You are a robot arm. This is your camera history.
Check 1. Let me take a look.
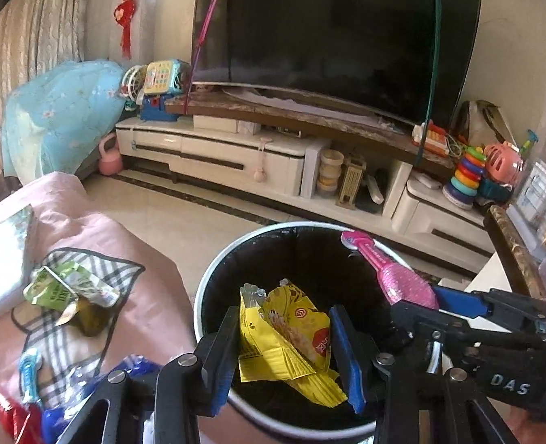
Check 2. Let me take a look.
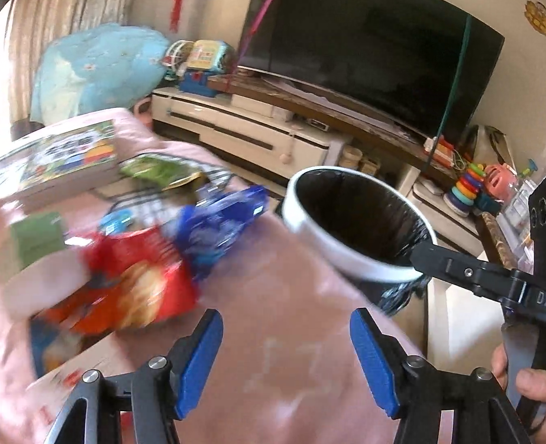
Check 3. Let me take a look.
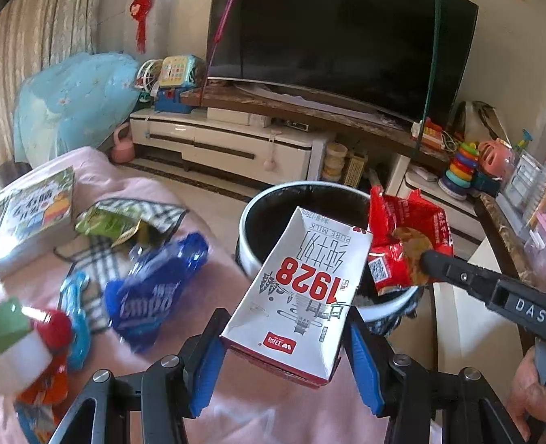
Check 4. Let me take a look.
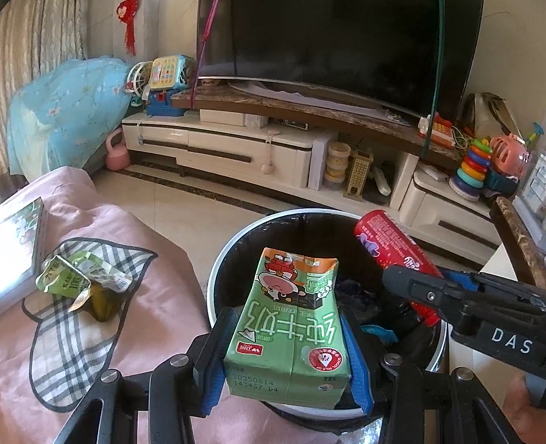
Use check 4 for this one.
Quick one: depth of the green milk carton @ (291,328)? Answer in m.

0.10

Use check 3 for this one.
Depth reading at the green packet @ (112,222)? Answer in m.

0.24

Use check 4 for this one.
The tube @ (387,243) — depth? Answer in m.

0.15

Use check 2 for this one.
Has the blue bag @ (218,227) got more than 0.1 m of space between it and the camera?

yes

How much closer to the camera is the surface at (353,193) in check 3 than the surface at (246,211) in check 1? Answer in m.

0.76

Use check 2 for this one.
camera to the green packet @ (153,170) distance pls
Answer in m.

0.25

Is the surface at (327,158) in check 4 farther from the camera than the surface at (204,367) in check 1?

yes

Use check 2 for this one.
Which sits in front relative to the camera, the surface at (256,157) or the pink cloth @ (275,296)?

pink cloth @ (275,296)

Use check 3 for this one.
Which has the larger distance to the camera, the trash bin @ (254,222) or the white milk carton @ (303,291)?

trash bin

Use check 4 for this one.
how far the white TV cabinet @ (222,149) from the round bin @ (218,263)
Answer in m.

0.95

